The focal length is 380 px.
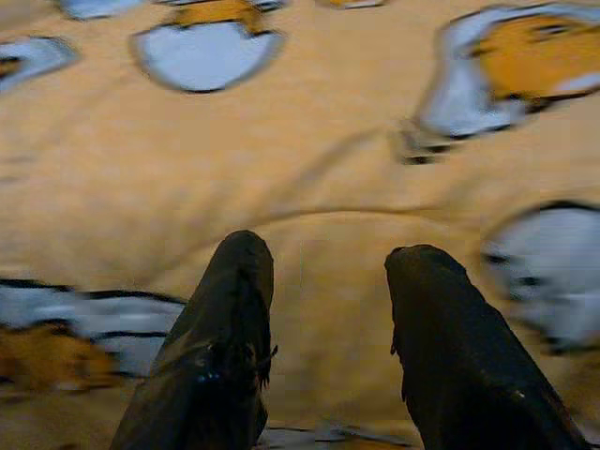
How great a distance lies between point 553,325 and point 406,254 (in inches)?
9.57

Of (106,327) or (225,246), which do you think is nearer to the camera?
(225,246)

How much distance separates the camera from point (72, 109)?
0.274 m

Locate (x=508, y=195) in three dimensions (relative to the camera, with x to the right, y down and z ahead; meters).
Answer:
(0.141, -0.018, 0.258)

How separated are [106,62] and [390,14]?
10.45 inches

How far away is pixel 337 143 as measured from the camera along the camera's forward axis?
268 mm

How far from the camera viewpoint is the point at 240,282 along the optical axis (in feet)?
0.239

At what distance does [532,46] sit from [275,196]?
0.867 feet

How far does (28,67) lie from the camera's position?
1.007 feet

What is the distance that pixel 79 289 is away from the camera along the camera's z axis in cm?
26.7

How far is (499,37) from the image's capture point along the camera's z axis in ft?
1.099

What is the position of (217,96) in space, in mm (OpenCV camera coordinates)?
(-61, -94, 282)

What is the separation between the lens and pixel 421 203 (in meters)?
0.259

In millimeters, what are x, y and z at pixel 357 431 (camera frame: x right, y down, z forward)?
(49, 182, 330)

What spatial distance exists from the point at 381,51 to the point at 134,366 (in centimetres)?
33.2

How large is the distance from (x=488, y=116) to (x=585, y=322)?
16.3 cm

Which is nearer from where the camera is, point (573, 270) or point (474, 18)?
point (573, 270)

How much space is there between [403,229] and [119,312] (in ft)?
0.689

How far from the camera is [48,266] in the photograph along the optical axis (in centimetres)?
26.4

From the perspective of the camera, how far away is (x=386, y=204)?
0.847 ft

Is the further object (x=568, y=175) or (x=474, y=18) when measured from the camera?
(x=474, y=18)

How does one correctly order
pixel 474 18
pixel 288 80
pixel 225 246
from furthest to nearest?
pixel 474 18
pixel 288 80
pixel 225 246

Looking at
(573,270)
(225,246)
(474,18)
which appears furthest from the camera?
(474,18)
